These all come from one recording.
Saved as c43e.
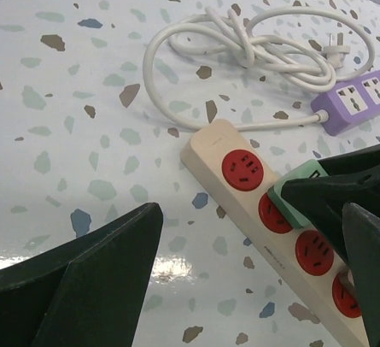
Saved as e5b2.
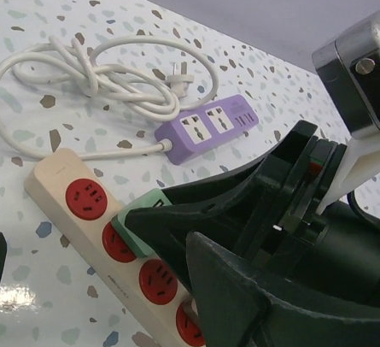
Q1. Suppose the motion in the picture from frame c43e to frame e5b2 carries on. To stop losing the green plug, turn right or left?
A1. Left.

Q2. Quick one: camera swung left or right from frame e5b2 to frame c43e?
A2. Left.

